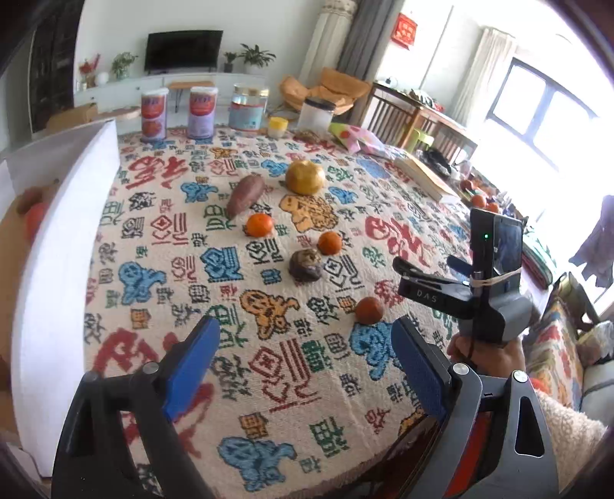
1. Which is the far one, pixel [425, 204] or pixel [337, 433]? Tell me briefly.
Pixel [425, 204], by depth.
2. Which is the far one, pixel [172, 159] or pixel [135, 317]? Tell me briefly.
Pixel [172, 159], by depth.
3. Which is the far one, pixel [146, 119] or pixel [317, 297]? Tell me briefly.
Pixel [146, 119], by depth.
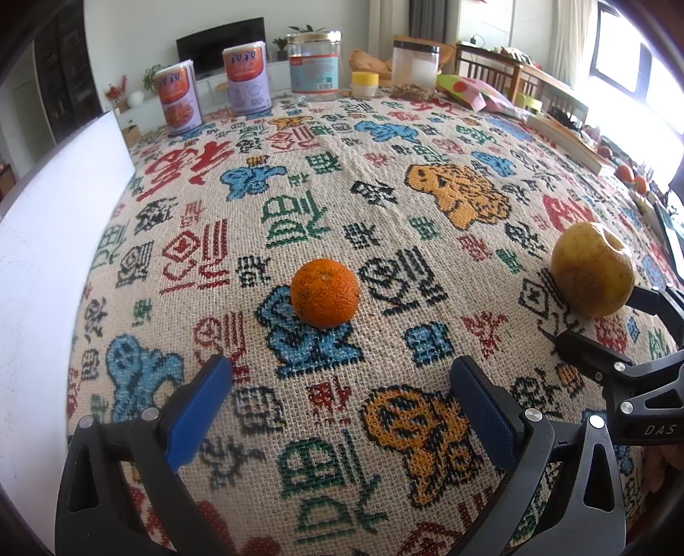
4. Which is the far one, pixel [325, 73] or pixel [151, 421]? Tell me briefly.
Pixel [325, 73], by depth.
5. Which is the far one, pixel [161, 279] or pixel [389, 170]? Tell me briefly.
Pixel [389, 170], by depth.
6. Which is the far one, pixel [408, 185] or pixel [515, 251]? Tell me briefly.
Pixel [408, 185], by depth.
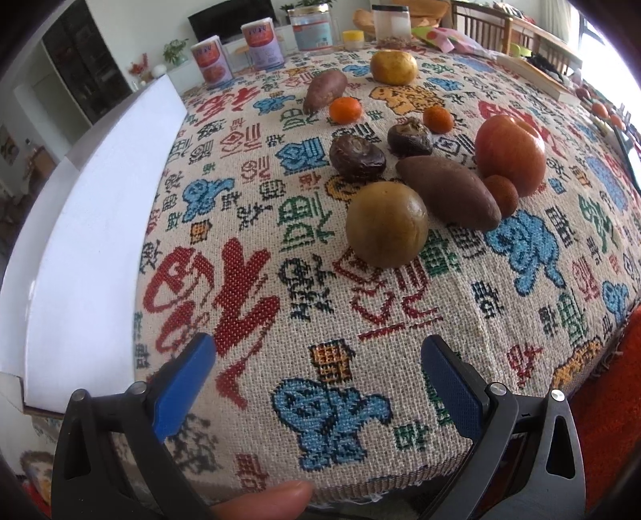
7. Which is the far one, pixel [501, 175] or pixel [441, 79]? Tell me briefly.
Pixel [441, 79], by depth.
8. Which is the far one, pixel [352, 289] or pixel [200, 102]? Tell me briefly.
Pixel [200, 102], by depth.
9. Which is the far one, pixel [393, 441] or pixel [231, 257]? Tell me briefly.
Pixel [231, 257], by depth.
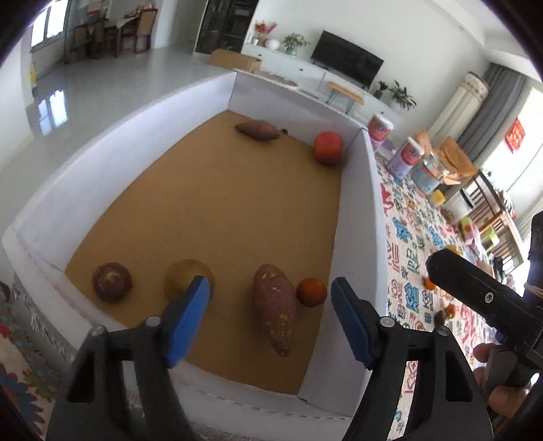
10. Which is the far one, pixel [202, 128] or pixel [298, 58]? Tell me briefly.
Pixel [298, 58], by depth.
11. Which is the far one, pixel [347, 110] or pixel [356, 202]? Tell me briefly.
Pixel [347, 110], by depth.
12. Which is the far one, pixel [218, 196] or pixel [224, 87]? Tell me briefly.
Pixel [224, 87], by depth.
